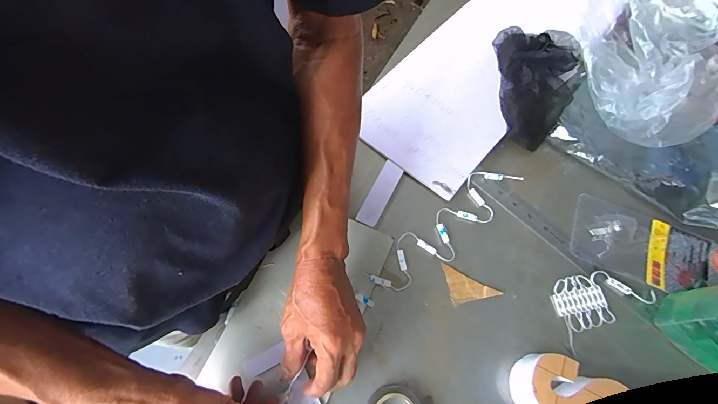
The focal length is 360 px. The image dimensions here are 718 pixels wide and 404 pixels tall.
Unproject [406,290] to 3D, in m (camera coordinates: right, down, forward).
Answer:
(0.059, 0.110, 0.447)

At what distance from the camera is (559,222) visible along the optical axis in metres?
0.49

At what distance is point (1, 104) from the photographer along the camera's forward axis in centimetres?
15.4

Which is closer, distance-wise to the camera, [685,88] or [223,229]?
[223,229]

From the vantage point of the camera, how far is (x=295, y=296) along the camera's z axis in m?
0.35

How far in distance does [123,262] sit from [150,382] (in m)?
0.12

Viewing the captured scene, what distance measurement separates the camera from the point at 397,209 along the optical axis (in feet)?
1.60

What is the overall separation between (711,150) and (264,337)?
695 millimetres

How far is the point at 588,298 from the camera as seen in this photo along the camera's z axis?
17.71 inches

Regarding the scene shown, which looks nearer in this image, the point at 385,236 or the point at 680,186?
the point at 385,236

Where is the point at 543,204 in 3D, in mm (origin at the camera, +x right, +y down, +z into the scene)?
(259, 3, 503)

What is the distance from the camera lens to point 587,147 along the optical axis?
1.686 feet

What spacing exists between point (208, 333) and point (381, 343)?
0.20 metres

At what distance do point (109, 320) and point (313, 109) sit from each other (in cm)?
23.8

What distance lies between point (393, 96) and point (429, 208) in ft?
0.63

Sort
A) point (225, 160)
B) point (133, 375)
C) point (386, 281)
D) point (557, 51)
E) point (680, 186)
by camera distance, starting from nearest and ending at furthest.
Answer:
point (225, 160), point (133, 375), point (386, 281), point (680, 186), point (557, 51)

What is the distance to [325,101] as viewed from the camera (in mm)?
342

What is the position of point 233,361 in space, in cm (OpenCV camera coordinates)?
(-13.8, 17.6, 39.6)

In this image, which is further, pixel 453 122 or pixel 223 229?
pixel 453 122

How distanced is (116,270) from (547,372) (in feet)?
1.34

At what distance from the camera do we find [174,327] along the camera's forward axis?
1.278 ft

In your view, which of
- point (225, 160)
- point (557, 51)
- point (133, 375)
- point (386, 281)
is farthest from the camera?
point (557, 51)

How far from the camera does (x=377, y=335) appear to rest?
42.4 cm
